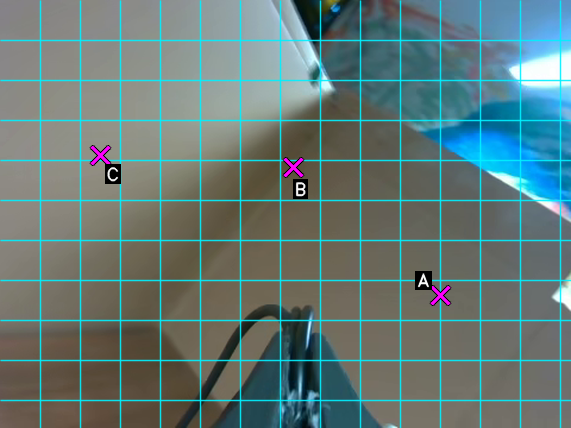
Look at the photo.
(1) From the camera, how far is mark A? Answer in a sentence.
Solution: It's roughly 31.5 inches from the lens.
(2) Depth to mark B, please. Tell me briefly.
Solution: Close to 40.3 inches.
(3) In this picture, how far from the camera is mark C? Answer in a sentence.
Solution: The camera is 24.5 inches from mark C.
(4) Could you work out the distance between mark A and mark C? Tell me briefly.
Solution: roughly 27.5 inches
